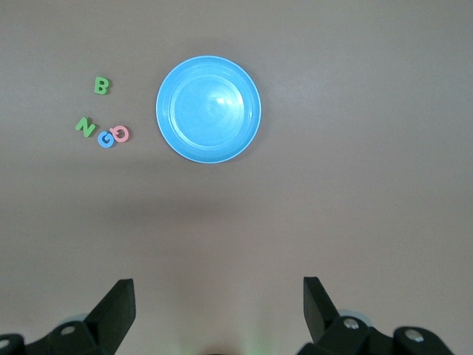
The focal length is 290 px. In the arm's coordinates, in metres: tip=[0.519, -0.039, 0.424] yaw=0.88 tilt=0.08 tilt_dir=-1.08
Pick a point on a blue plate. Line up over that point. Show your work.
Blue plate: at (208, 103)
Where the gripper would land: (236, 169)
Error right in the picture ~ -0.054 m
Error up in the picture ~ 0.130 m
Picture right, in the arm's axes = (cos(yaw), sin(yaw)) = (cos(0.88), sin(0.88)) = (0.637, 0.771)
Picture up, in the arm's axes = (-sin(yaw), cos(yaw)) = (-0.771, 0.637)
Move = error right * picture right + error up * picture up = -0.054 * (0.637, 0.771) + 0.130 * (-0.771, 0.637) = (-0.135, 0.041) m
Target = tip + move = (0.519, -0.039) + (-0.135, 0.041) = (0.384, 0.002) m
Distance to move = sqrt((-0.135)**2 + 0.041**2) = 0.141 m
Lined up already (within 0.02 m)? 0.141 >= 0.02, so no
